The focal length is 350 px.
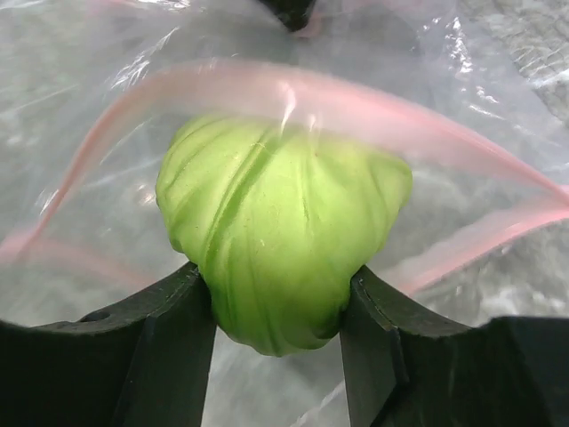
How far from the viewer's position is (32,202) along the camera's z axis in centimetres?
21.6

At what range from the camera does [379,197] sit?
0.380 feet

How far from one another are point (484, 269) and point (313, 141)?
14.9 cm

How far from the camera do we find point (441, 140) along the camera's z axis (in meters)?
0.210

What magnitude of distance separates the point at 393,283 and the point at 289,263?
0.121 m

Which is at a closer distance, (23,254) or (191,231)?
(191,231)

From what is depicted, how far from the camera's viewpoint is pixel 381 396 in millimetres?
67

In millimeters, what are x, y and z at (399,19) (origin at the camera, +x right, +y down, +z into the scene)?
(68, -121, 218)

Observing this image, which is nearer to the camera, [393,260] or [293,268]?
[293,268]

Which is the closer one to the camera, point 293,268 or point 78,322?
point 78,322

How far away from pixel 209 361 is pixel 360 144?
88 millimetres

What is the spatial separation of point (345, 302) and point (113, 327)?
6.5cm

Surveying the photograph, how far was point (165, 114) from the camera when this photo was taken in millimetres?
218

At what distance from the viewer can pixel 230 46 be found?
221mm

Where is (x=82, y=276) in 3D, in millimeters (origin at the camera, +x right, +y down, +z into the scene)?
(-127, 39, 210)

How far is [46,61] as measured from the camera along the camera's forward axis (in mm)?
224

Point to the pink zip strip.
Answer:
[356,101]

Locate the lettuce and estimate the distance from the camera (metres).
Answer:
[284, 241], 0.103 metres

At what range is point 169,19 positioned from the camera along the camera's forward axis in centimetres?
22.4

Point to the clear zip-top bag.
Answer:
(134,160)
